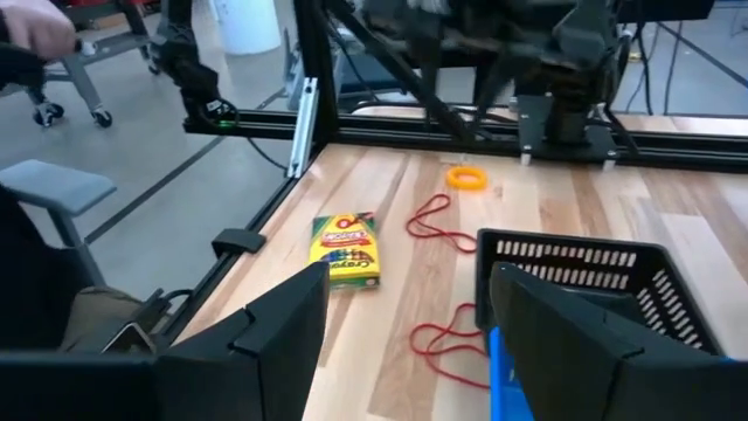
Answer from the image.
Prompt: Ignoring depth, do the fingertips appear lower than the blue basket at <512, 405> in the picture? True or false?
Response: False.

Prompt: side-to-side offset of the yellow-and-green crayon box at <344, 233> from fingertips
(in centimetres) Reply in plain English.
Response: To line the gripper up with the yellow-and-green crayon box at <344, 233>, it needs to move 4.5 cm left.

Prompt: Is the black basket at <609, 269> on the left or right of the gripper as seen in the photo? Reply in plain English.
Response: Measured against the claw, the black basket at <609, 269> lies right.

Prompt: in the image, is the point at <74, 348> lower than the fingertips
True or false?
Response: True.

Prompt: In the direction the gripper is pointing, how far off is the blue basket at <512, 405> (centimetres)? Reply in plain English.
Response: Along the tool axis, the blue basket at <512, 405> sits beyond the tool tip by 10.9 cm.

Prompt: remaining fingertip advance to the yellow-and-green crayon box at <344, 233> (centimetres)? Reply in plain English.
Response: Moving straight along its axis, the tool tip reaches the level of the yellow-and-green crayon box at <344, 233> after 29.3 cm.

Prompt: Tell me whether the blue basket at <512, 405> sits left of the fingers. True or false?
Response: false

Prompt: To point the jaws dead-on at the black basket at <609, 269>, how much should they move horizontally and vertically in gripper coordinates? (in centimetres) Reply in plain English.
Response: Aligning the claw with the black basket at <609, 269> in gripper coordinates takes 19.9 cm right and 11.1 cm down.

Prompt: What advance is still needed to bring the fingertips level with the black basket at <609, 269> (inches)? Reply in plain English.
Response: The fingertips would draw level with the black basket at <609, 269> after a forward move of 7.9 in.

